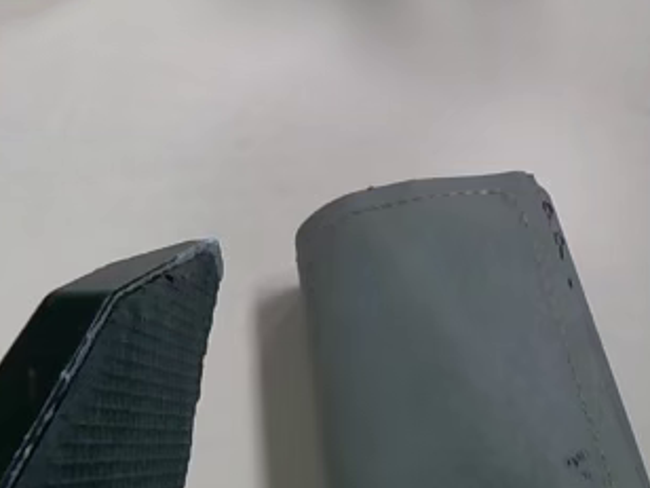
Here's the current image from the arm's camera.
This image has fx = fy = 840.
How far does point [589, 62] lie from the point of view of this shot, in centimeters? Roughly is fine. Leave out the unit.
24
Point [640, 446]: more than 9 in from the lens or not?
No
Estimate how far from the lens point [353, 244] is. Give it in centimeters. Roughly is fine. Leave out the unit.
17
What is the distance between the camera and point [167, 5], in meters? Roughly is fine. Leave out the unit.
0.27
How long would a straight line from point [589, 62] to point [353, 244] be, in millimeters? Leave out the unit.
117
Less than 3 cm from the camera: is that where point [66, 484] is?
No
